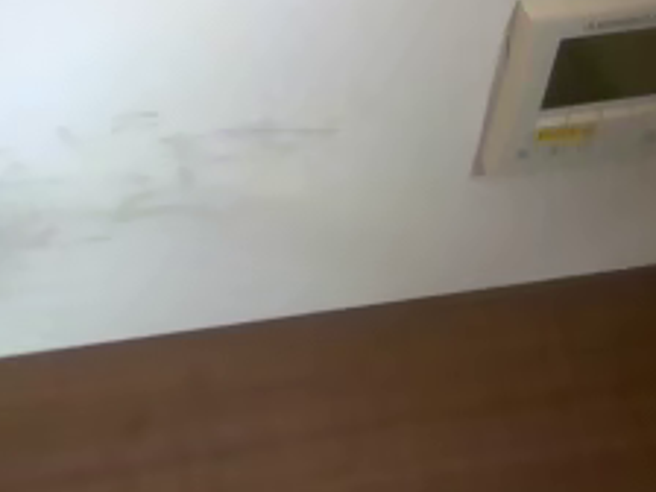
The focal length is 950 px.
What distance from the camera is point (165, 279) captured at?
0.649 m

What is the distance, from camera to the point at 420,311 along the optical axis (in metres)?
0.726

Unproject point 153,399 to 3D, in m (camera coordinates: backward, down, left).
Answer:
(-0.659, 0.109, 0.124)

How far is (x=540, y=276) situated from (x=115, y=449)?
1.131 feet

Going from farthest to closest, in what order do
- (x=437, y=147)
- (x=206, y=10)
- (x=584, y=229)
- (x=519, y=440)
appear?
(x=584, y=229)
(x=519, y=440)
(x=437, y=147)
(x=206, y=10)

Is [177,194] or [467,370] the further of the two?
[467,370]

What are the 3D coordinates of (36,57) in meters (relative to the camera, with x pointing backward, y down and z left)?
(-0.490, -0.098, 0.151)

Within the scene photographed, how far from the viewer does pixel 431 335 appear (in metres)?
0.712

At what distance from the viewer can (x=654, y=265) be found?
0.769 meters

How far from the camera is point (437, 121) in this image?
590 millimetres

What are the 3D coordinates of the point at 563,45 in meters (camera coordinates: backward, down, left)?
(-0.553, -0.110, -0.130)

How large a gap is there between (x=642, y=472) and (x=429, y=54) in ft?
1.051

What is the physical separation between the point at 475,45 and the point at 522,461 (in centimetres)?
28.1

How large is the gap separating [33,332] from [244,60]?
0.887 ft

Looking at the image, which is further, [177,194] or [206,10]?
[177,194]

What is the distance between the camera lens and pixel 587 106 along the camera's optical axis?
1.959 ft

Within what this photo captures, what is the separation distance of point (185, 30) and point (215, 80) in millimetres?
38

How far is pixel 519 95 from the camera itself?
576 millimetres

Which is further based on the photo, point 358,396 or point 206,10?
point 358,396

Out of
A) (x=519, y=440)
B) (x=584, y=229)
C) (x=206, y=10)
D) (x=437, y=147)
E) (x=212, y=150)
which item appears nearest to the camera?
(x=206, y=10)

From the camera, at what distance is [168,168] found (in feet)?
1.875

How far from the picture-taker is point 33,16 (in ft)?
1.547

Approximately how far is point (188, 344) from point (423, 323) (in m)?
0.176
